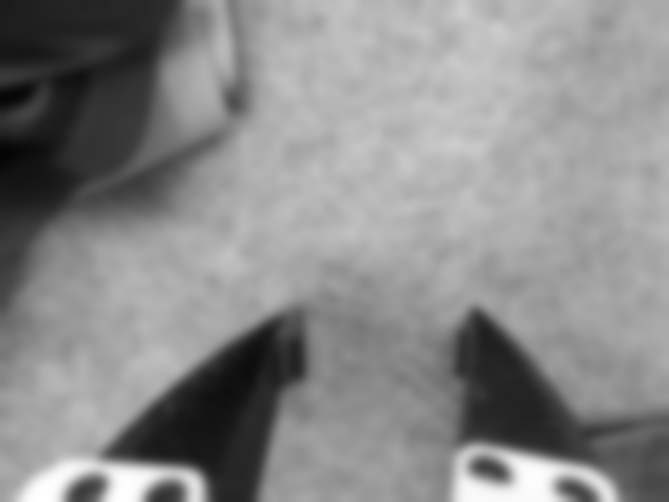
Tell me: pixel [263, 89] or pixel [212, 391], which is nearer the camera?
pixel [212, 391]

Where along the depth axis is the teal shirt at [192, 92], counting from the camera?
10.1 cm

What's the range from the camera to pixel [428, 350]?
13.5 cm

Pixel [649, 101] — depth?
12.7 cm

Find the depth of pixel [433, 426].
14.0 cm

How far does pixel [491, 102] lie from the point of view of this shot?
12.3 cm

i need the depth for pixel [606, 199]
13.1 cm

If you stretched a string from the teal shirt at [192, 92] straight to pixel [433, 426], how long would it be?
11.0 cm

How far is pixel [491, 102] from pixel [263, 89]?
5.8 cm

